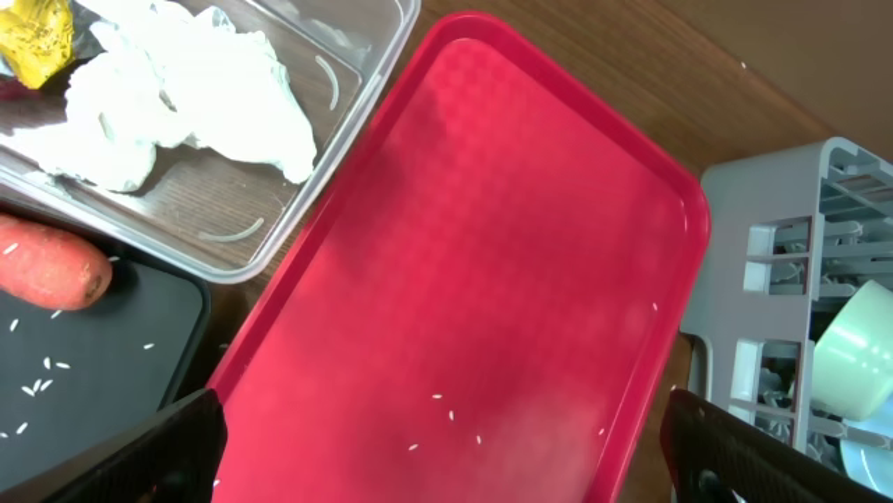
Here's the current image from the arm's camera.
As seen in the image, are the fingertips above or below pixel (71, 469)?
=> In the image, the fingertips are above pixel (71, 469).
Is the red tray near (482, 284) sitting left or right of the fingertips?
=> Right, no doubt.
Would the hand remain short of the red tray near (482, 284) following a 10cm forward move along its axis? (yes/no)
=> Yes
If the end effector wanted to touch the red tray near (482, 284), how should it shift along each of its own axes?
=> It's 2.6cm right, 9.8cm down and 22.3cm forward.
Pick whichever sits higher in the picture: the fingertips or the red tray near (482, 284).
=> In the picture, the red tray near (482, 284) appears higher than the fingertips.
